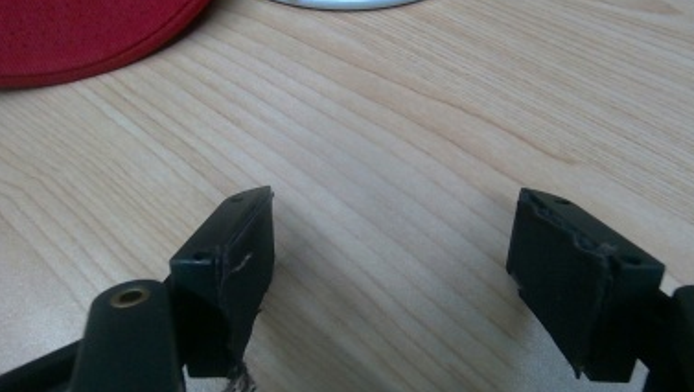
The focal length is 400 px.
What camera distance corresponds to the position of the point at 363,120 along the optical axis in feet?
0.44

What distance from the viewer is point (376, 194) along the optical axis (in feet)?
0.39

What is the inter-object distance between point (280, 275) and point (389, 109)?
0.215 ft

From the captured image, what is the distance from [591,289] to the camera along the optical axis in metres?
0.06

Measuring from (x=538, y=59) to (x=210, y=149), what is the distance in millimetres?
120

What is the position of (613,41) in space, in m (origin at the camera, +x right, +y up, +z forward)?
(0.102, 0.059, 0.150)

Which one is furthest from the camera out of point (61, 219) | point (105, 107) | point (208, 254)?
point (105, 107)

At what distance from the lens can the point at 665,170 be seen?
0.399ft

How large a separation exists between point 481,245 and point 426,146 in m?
0.04

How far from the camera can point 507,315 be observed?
0.335 ft

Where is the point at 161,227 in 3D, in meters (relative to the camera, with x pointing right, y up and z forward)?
(-0.053, -0.009, 0.115)

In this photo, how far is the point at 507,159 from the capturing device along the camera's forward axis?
125 mm

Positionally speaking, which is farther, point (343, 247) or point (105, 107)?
point (105, 107)

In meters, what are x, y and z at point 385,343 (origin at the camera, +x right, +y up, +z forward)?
(0.010, -0.037, 0.100)

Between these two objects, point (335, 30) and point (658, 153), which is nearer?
point (658, 153)

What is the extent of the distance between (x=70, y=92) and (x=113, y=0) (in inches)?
1.70

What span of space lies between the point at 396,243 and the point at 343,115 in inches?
1.92

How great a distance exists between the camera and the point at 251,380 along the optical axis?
94 mm

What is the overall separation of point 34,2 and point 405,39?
0.474 ft

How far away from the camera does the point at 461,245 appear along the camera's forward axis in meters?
0.11

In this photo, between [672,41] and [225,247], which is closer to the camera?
[225,247]

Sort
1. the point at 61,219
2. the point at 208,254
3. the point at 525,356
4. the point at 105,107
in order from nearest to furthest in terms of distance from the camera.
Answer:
the point at 208,254, the point at 525,356, the point at 61,219, the point at 105,107

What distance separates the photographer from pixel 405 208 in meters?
0.12
